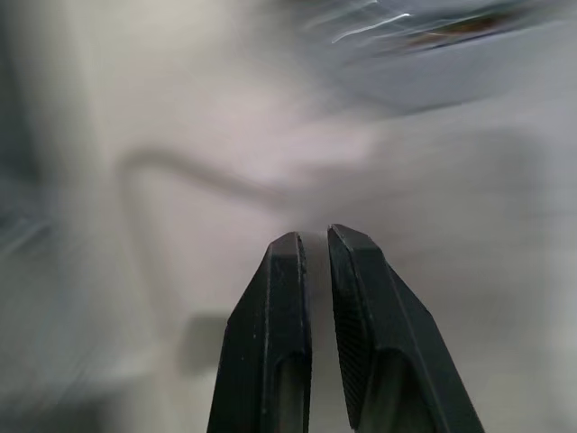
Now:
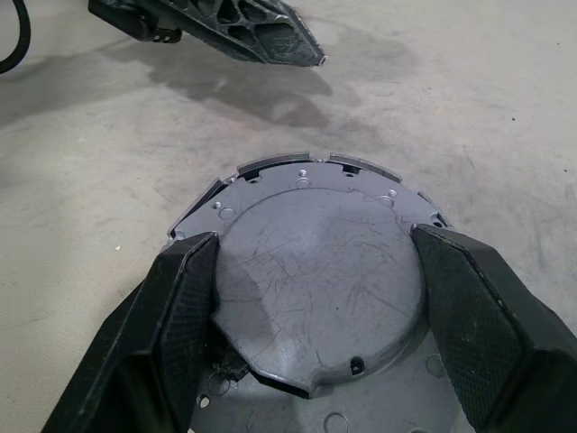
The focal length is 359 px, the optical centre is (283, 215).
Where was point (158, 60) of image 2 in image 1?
out of view
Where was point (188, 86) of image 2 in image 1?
out of view
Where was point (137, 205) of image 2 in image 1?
out of view
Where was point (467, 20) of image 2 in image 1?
out of view
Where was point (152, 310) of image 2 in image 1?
on the gripper
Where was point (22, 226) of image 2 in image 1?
out of view
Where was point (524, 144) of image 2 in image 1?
out of view
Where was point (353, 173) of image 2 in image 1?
out of view
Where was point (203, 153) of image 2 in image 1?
out of view
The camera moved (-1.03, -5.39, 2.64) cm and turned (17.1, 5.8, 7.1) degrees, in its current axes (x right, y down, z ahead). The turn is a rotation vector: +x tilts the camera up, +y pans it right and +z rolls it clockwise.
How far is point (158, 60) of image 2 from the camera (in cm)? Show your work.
In image 1: out of view, so can't triangulate
Estimated depth ~ 20.7 cm
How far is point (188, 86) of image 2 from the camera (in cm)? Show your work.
In image 1: out of view, so can't triangulate
Estimated depth ~ 19.3 cm
